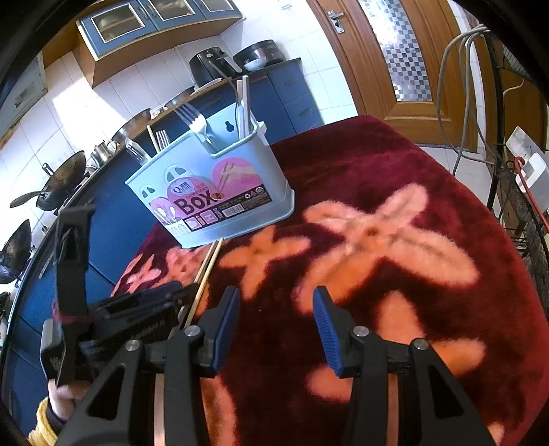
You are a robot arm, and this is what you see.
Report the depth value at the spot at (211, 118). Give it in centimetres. 22.3 cm
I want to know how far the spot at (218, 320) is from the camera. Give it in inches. 3.5 in
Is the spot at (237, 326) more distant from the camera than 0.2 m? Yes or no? no
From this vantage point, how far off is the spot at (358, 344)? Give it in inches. 2.8 in
